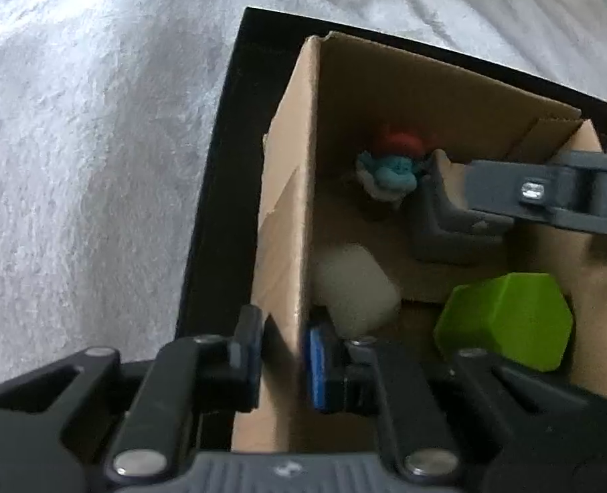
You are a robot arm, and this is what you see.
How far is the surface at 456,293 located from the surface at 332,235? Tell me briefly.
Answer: 71 millimeters or so.
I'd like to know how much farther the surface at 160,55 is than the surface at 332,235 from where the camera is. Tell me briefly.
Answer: by 50 millimeters
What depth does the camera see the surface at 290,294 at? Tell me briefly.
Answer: Looks like 143 millimeters.
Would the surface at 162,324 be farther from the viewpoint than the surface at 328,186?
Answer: No.
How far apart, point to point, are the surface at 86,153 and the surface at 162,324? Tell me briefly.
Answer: Close to 108 millimeters.
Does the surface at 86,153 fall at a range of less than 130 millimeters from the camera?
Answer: No.
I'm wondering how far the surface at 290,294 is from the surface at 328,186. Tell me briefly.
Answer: Best guess: 138 millimeters.
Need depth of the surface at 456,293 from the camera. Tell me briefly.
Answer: The camera is 244 millimeters from the surface at 456,293.
